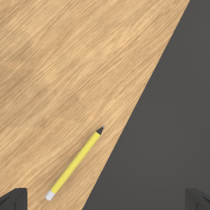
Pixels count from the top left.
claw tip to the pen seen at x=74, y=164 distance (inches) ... 8
